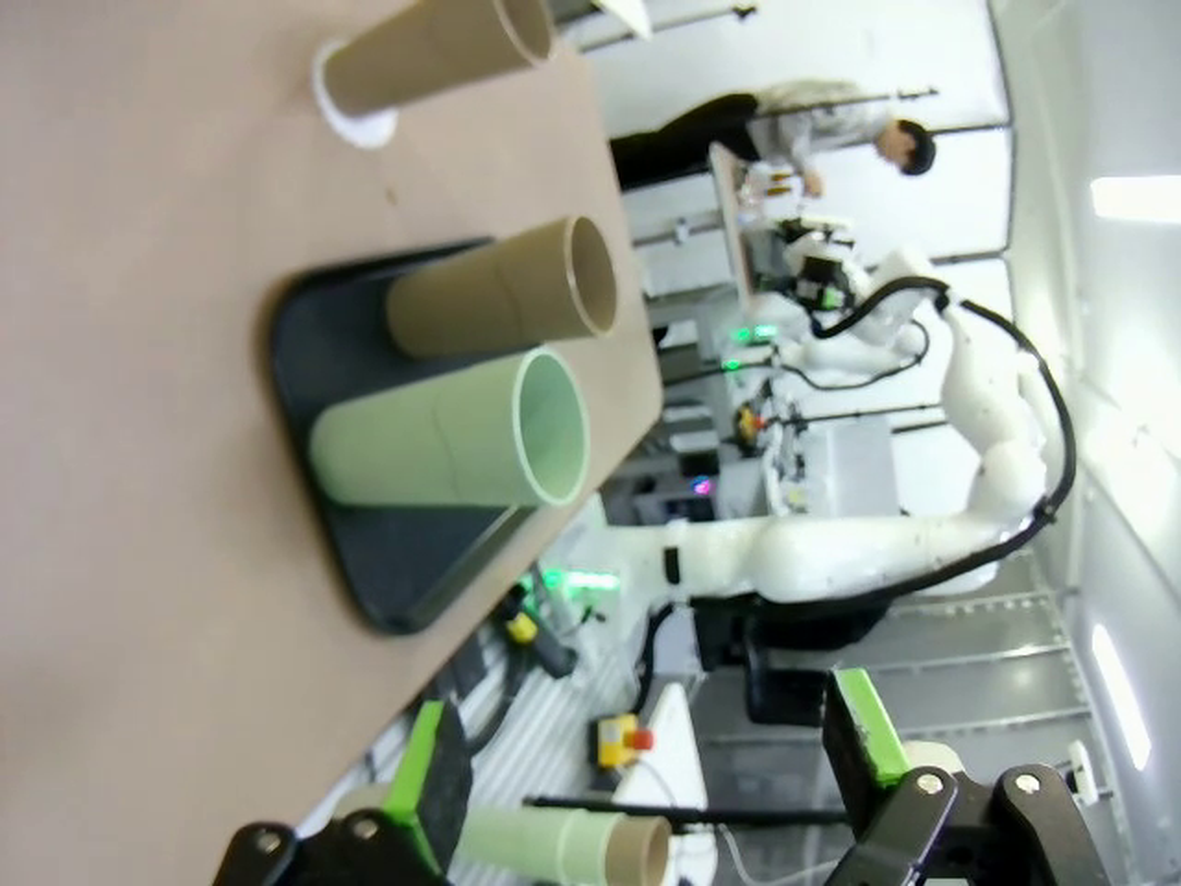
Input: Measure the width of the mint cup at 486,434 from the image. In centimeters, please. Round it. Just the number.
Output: 7
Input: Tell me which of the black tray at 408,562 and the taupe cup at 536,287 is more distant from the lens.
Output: black tray
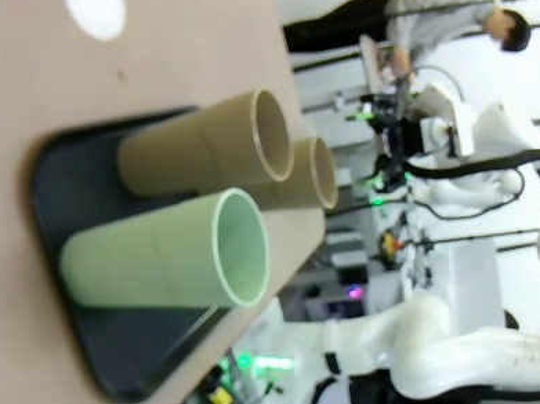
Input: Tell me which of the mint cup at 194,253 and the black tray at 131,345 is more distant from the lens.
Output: black tray
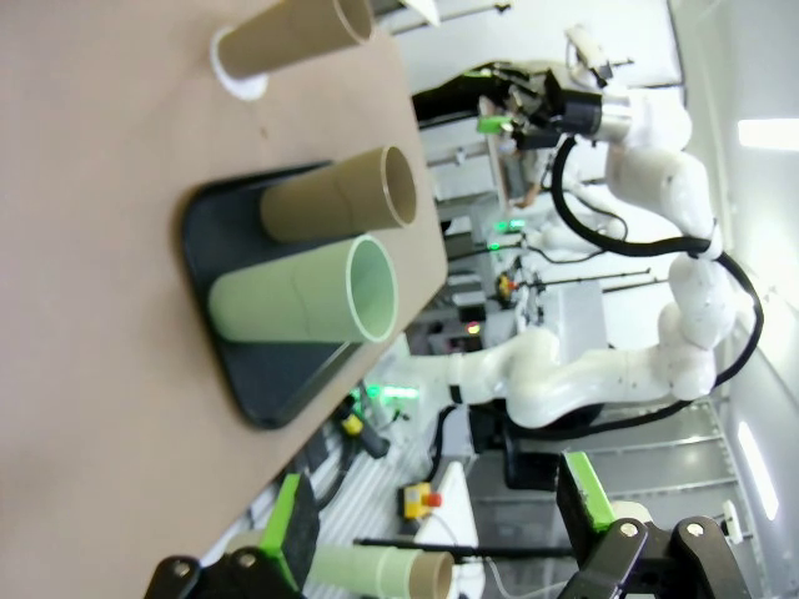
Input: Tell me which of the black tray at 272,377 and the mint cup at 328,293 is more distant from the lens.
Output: black tray
